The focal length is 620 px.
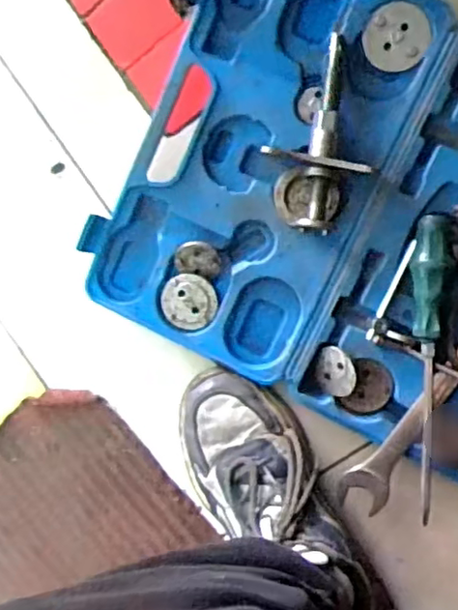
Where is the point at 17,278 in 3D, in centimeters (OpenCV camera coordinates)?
(-24.3, -3.0, 71.3)

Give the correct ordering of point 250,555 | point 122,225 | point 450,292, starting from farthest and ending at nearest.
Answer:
1. point 122,225
2. point 450,292
3. point 250,555

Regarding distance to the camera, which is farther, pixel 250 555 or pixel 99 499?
pixel 99 499

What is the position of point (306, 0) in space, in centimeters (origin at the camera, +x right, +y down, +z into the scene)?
(6.4, -24.9, 50.1)

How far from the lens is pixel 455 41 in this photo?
19.04 inches

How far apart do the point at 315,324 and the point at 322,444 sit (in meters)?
0.111

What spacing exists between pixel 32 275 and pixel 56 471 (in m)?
0.265

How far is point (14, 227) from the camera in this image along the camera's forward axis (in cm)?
74.5

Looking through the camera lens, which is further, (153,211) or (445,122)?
(153,211)

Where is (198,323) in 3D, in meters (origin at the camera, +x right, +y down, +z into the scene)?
(-0.027, 0.016, 0.549)

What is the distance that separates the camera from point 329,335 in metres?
0.527

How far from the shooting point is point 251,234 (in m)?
0.533

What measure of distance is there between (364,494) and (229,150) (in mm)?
315

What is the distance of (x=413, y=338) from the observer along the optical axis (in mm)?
502

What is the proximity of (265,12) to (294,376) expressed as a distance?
304 mm

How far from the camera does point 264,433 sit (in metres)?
0.520

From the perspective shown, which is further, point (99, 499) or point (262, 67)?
point (99, 499)

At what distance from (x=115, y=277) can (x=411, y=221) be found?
0.864 ft

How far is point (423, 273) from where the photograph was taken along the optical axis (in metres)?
0.492

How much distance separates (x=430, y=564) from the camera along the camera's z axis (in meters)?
0.546

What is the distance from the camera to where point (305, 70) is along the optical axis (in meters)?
0.514

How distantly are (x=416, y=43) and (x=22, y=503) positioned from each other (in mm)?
522

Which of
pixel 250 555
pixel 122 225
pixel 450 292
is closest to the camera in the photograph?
pixel 250 555
